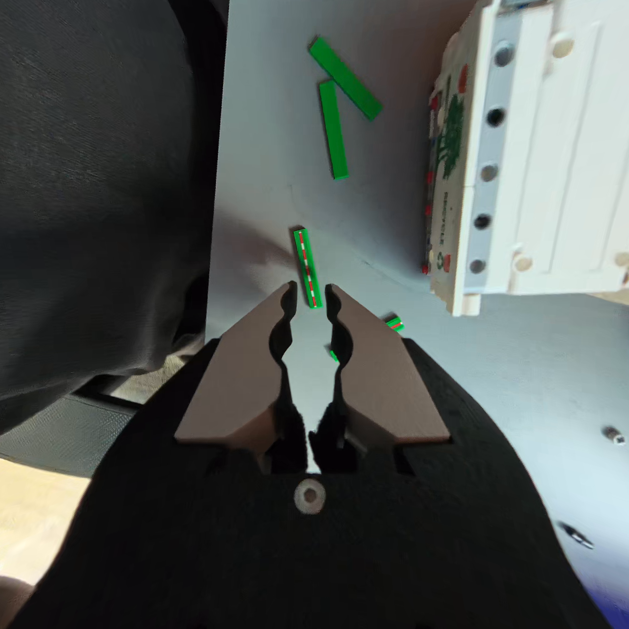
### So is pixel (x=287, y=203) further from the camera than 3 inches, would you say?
Yep.

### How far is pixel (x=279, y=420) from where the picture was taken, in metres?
0.072 metres.

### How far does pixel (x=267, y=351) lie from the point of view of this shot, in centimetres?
8.9 centimetres.

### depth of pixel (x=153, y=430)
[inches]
2.6 inches.

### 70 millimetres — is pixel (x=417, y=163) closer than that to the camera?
Nope.

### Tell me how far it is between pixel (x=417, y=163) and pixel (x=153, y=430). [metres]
0.169 metres.

